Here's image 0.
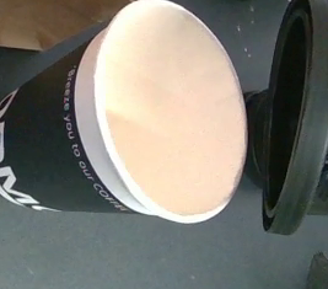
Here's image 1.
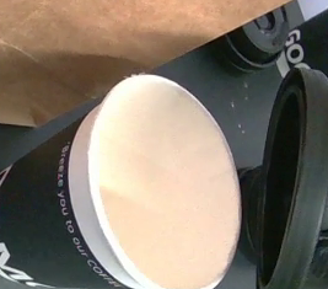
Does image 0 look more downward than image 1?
yes
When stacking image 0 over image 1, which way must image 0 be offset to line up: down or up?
down
